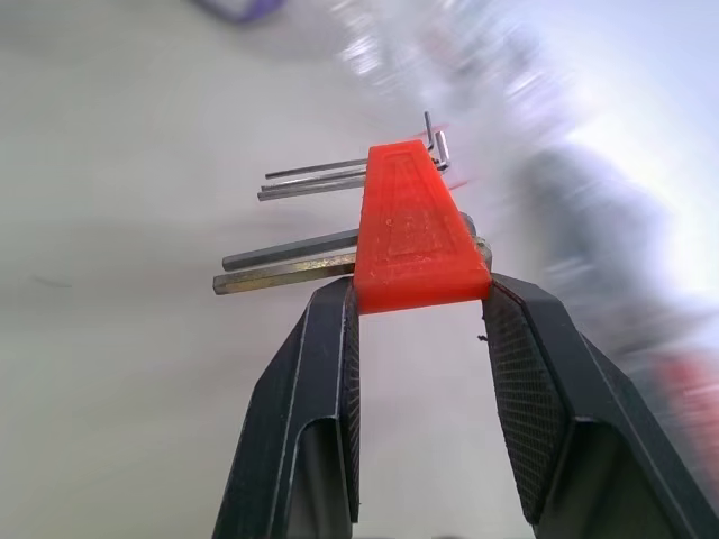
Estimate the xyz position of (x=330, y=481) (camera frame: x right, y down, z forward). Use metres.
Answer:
(-0.003, 0.030, 0.063)

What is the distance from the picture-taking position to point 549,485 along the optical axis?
2.50 inches

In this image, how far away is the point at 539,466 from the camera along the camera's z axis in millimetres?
65

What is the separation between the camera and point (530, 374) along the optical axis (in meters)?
0.069

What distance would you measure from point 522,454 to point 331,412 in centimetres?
3.4

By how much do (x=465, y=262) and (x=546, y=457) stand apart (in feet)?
0.134

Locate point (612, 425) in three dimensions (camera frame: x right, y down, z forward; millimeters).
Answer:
(33, 20, 57)

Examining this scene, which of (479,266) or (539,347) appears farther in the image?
(479,266)

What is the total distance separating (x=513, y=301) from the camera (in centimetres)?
7.7

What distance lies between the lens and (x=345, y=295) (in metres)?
0.082

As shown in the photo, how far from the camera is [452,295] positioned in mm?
90

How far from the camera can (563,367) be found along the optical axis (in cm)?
6.3

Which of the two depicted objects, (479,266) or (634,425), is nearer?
(634,425)

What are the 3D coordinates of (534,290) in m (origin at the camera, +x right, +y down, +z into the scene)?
(0.032, 0.004, 0.080)

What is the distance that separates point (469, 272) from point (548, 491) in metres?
0.041

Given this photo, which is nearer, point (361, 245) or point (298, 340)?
point (298, 340)

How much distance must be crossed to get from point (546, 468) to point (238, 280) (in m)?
0.072

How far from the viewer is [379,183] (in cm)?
12.0

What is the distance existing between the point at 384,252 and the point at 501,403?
39mm

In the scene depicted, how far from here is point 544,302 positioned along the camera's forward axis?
0.075 m

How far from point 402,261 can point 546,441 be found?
0.044 m
